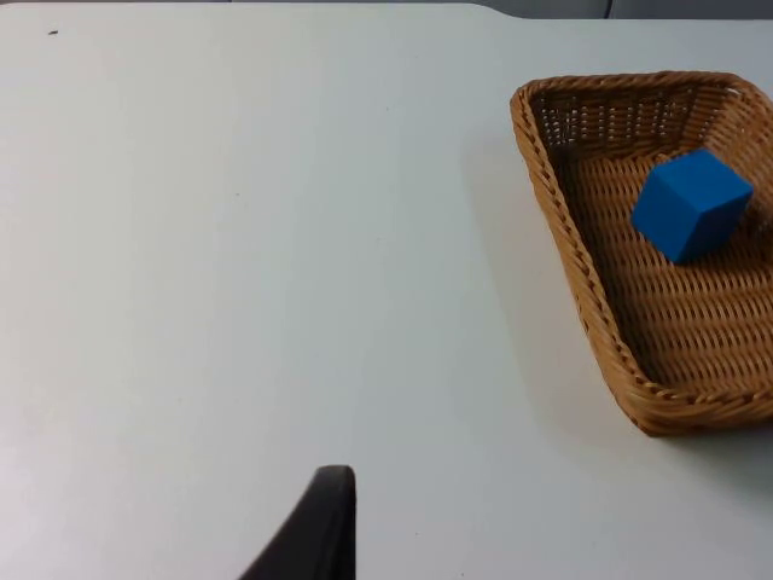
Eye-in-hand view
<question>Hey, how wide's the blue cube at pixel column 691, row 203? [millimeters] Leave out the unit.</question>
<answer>76</answer>
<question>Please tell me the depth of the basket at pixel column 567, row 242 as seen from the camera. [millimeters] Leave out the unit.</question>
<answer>465</answer>
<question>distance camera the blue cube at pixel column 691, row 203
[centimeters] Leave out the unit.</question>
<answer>48.8</answer>
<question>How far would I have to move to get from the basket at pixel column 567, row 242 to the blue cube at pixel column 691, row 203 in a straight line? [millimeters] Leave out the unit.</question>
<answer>93</answer>
